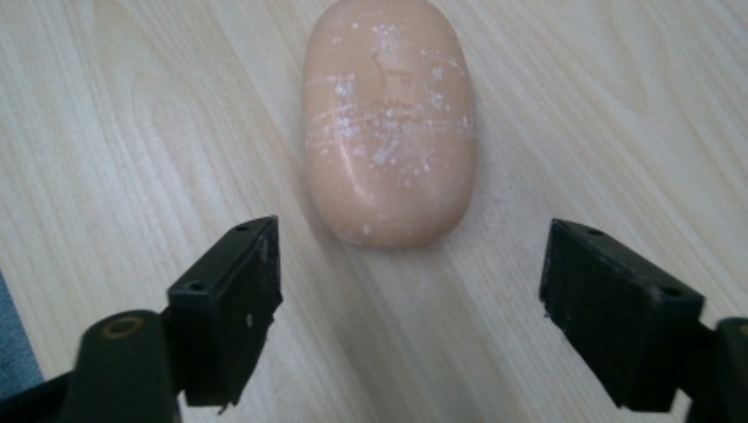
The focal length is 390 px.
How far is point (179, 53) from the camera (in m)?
0.148
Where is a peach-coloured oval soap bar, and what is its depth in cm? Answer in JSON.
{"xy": [388, 89], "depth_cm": 12.1}
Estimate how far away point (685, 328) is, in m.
0.062
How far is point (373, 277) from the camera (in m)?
0.136
